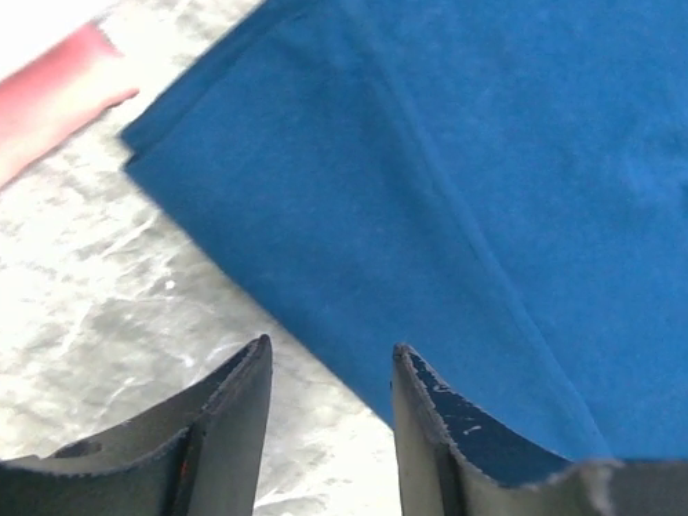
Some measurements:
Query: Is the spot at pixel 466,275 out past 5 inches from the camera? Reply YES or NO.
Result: YES.
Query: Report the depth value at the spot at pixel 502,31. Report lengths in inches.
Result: Roughly 9.2 inches.
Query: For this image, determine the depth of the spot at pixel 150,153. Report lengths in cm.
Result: Depth: 18.4 centimetres.
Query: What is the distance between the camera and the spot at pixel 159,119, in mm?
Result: The spot at pixel 159,119 sits about 184 millimetres away.
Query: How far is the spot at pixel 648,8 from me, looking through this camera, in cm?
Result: About 26.5 centimetres.
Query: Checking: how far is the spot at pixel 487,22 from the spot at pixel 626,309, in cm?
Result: About 17.7 centimetres, straight-line.
